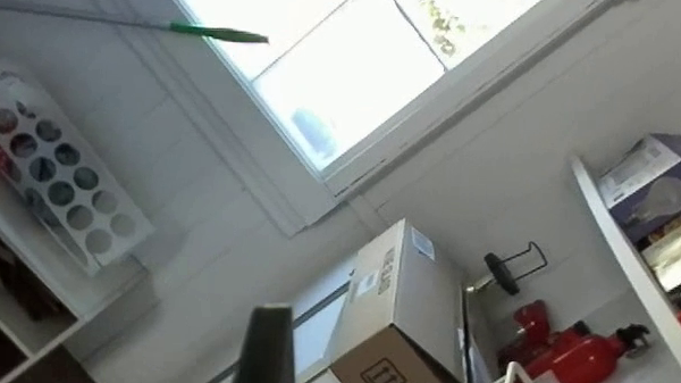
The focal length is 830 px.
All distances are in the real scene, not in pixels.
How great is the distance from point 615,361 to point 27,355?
3.328 ft

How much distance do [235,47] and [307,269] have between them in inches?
17.73

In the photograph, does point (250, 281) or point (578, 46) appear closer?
point (578, 46)

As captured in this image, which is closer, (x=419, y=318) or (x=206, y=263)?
(x=419, y=318)

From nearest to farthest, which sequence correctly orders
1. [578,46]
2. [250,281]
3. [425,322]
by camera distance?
[425,322], [578,46], [250,281]

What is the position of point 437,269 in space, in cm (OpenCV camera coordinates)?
(15.5, 12.5, 131.7)

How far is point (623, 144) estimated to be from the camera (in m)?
1.484

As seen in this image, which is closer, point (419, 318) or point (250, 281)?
point (419, 318)

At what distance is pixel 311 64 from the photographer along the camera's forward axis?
158.1 centimetres

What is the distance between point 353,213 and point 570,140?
426 mm

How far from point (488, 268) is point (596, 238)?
22.1 cm

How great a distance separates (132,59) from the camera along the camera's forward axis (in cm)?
163.4

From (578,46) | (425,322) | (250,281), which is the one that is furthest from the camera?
(250,281)

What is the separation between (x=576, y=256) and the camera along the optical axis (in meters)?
1.532

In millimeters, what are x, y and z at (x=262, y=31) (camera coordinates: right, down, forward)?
(-145, -298, 1583)

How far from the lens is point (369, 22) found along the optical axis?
1.543 metres

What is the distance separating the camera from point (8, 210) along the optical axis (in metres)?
1.511

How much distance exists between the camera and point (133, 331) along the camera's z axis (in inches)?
69.17

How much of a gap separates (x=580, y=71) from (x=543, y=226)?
0.948 ft

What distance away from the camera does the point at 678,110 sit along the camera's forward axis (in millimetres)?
1455

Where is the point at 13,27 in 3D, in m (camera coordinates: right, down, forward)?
(-0.638, -0.317, 1.668)

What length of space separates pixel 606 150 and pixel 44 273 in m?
1.023

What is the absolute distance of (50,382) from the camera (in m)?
1.667
